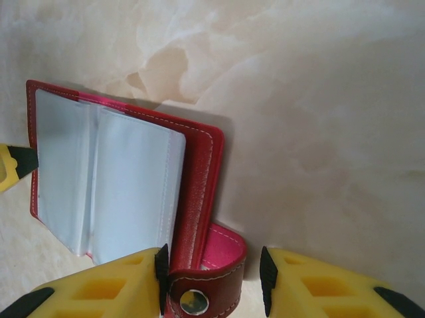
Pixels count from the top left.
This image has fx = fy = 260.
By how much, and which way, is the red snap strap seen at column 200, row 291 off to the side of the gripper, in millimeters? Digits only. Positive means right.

-5

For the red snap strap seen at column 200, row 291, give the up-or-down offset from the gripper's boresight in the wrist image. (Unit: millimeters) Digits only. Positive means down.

2

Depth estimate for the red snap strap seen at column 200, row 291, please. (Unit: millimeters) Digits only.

84

